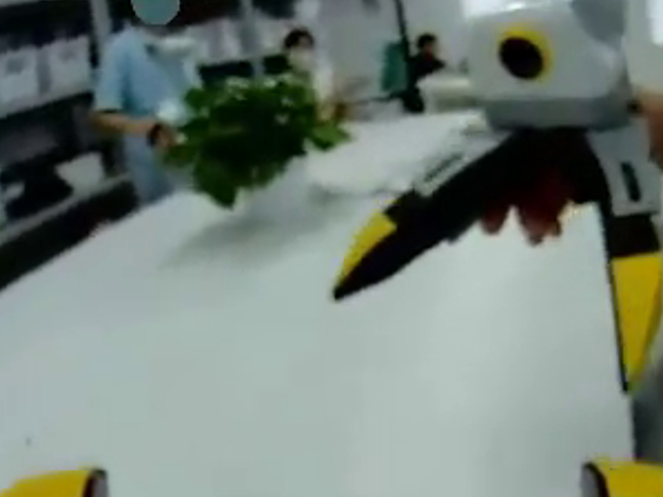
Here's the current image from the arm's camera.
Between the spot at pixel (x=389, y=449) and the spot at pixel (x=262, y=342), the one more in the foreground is the spot at pixel (x=389, y=449).
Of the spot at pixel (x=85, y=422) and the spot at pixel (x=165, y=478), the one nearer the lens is the spot at pixel (x=165, y=478).
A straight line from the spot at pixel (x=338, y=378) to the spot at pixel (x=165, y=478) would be 0.20 meters long.
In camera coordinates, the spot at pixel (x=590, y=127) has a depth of 0.20 meters.
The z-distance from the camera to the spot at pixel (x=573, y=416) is 0.35 meters.
